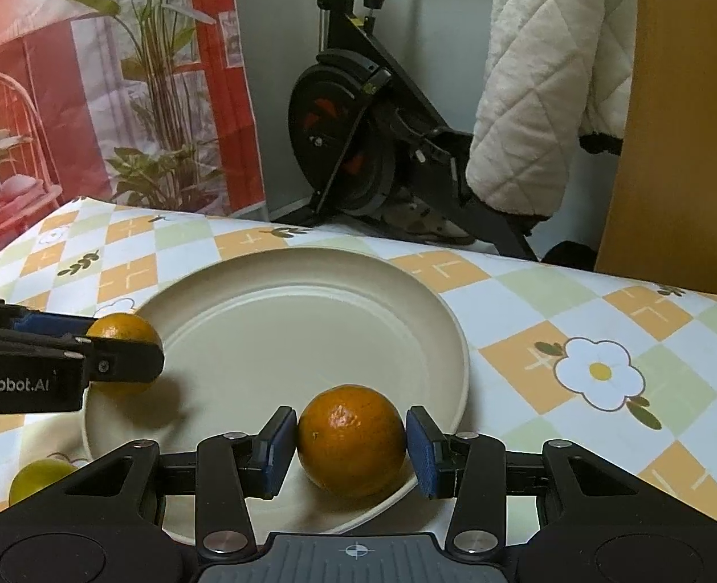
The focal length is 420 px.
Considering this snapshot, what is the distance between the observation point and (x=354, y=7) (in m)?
0.944

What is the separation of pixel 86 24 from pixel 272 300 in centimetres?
83.5

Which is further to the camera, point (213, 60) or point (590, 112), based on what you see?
point (213, 60)

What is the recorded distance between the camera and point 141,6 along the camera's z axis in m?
0.673

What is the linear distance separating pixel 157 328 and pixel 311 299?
0.321ft

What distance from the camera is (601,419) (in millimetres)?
182

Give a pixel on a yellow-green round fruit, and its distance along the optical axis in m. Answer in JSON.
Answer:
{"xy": [37, 478], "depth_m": 0.125}

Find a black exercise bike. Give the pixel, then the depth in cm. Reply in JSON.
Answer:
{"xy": [371, 146], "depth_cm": 108.0}

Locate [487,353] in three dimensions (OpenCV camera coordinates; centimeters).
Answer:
(7.2, 3.4, 22.9)

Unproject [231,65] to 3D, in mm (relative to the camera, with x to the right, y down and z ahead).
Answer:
(-300, -546, 886)

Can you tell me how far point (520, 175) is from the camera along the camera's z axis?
0.576 meters

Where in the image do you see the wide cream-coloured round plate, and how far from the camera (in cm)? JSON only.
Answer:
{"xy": [313, 311], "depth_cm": 25.3}

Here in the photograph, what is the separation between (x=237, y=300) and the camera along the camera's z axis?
0.865ft

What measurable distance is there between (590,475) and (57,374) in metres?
0.152

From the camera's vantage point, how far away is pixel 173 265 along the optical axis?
1.080ft

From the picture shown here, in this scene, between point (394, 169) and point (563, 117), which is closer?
point (563, 117)

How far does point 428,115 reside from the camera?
90.2 cm

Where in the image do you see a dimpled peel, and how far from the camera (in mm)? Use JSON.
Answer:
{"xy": [350, 438], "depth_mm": 125}

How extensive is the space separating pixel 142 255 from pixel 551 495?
370mm

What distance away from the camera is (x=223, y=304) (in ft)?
0.857

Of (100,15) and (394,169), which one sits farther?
(394,169)
